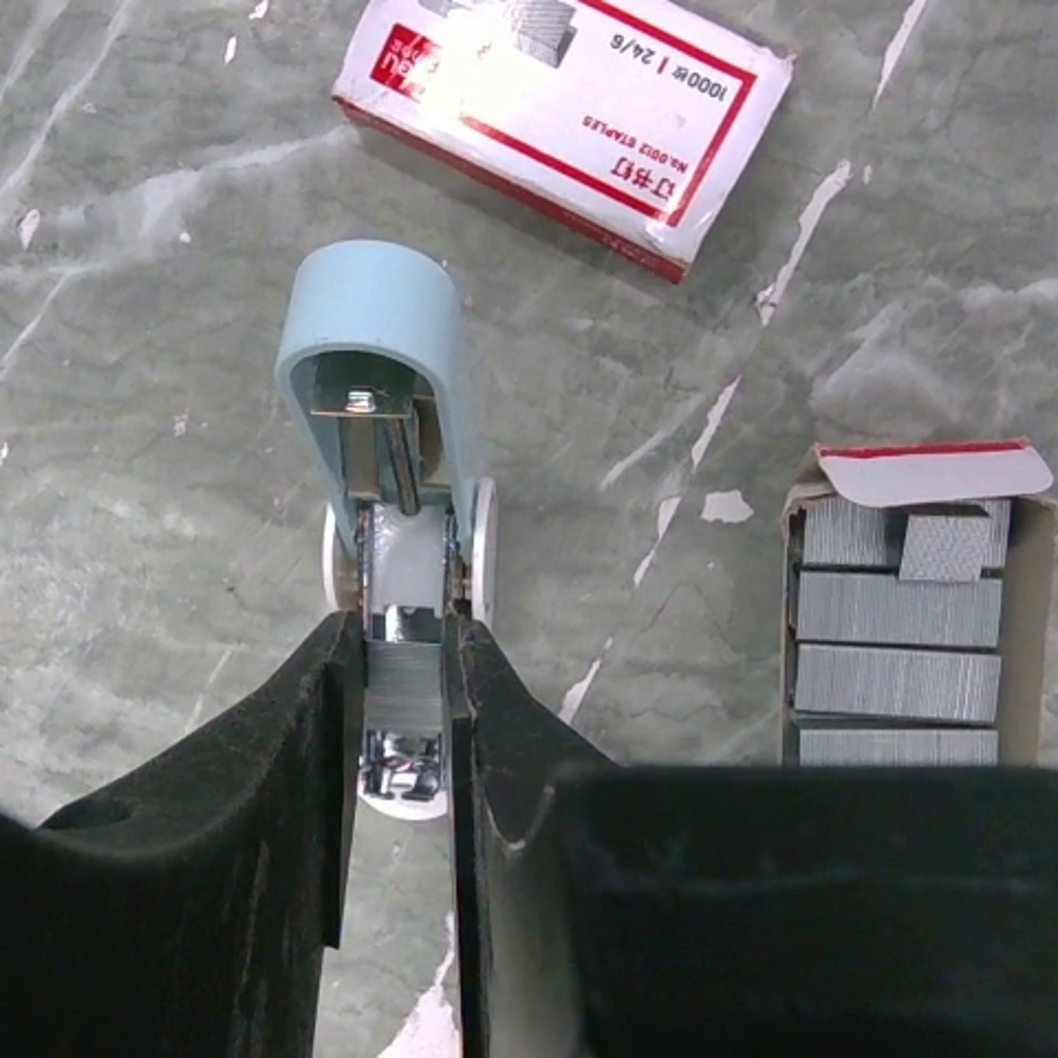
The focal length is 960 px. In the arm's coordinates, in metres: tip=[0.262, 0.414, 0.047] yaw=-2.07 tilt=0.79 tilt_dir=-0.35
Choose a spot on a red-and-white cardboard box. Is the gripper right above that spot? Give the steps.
Red-and-white cardboard box: at (591, 100)
Going straight down, the gripper lands at: (421, 627)
Gap right in the image ≈ 0.028 m
Gap up in the image ≈ 0.087 m
Image right, in the arm's axes = (cos(yaw), sin(yaw)) = (cos(-2.07), sin(-2.07)) = (-0.479, -0.878)
Image up, in the arm's axes = (-sin(yaw), cos(yaw)) = (0.878, -0.479)
Move = gap right × image right + gap up × image up = 0.028 × (-0.479, -0.878) + 0.087 × (0.878, -0.479) = (0.063, -0.066) m
Target = tip + move = (0.262, 0.414) + (0.063, -0.066) = (0.325, 0.348) m
Length of the move = √(0.063² + (-0.066)²) = 0.091 m
Lined up (within 0.02 m)? 0.091 ≥ 0.02, so no
